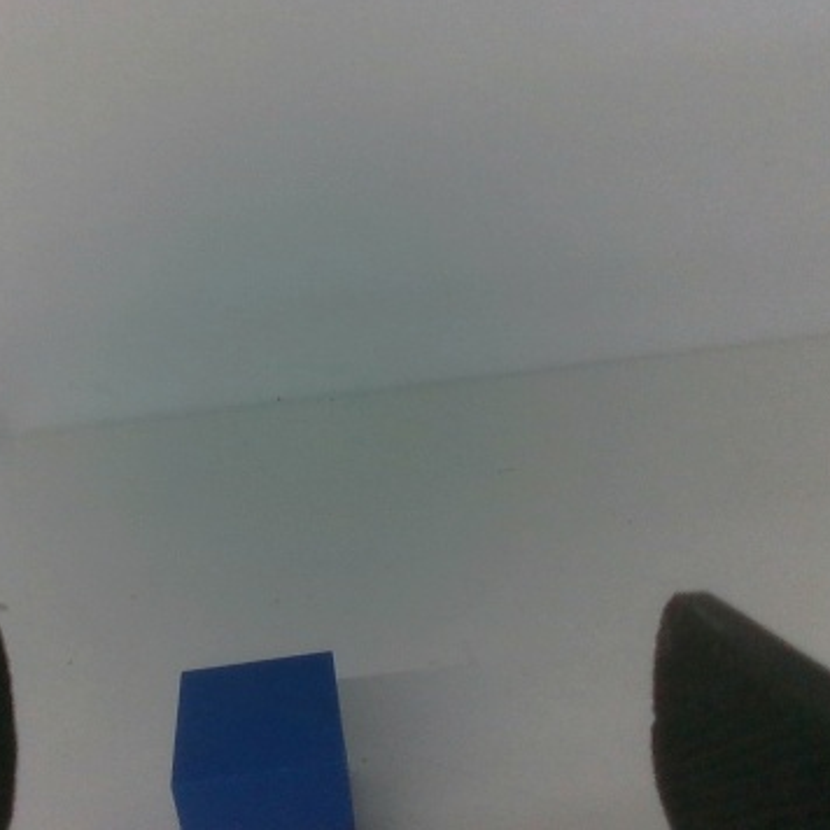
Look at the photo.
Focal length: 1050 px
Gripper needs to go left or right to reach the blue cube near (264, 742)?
The answer is left.
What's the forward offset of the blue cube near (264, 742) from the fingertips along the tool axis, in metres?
Around 0.153 m forward.
